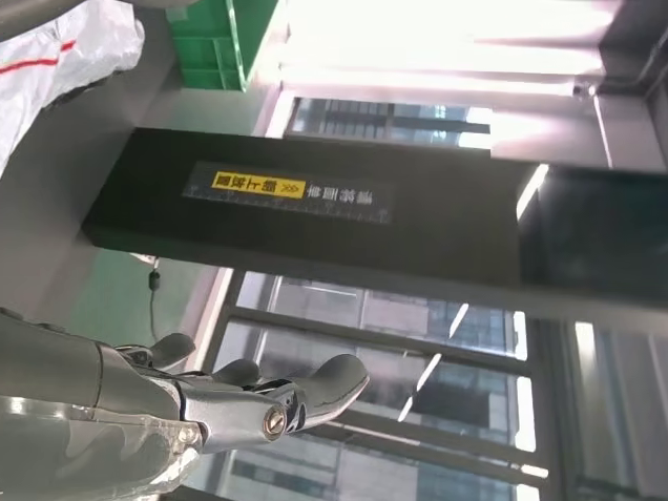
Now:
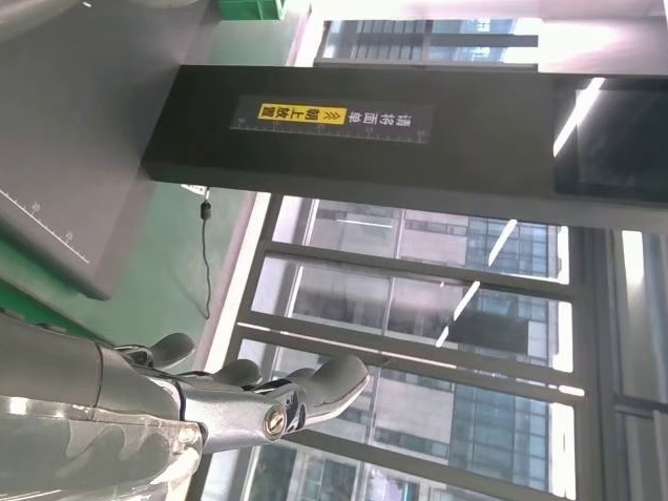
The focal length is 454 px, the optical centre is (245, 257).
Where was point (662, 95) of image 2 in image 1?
[619, 188]
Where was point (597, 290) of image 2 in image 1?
[553, 366]
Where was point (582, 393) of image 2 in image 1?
[545, 473]
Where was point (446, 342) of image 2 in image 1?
[410, 415]
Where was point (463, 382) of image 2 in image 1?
[427, 460]
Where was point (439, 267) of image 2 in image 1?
[402, 338]
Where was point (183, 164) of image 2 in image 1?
[128, 231]
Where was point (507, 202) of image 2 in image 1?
[473, 290]
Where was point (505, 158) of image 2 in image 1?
[470, 243]
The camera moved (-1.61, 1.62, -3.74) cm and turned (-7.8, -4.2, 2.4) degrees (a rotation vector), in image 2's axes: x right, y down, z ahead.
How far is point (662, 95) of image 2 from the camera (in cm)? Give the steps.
Same point in image 1: (619, 188)
Lens distortion: small
Without the rotation = (619, 188) rotated by (7.8, 4.2, -2.4) degrees = (688, 98)
Shift in x = 688 - 662 = 26 px
Pixels from centre = 688 - 245 = 443 px
Depth = (focal length × move right - pixels from centre × move ahead) / shift = (454 × (-1.61) - 443 × (-3.74)) / 26 = (-730.94 - (-1656.82)) / 26 = 925.88 / 26 = 35.6 cm
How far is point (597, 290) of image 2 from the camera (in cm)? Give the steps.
Same point in image 1: (553, 366)
Lens distortion: small
Without the rotation = (553, 366) rotated by (7.8, 4.2, -2.4) degrees = (600, 292)
Shift in x = 600 - 597 = 3 px, too small to triangulate
Depth ≈ 225.9 cm
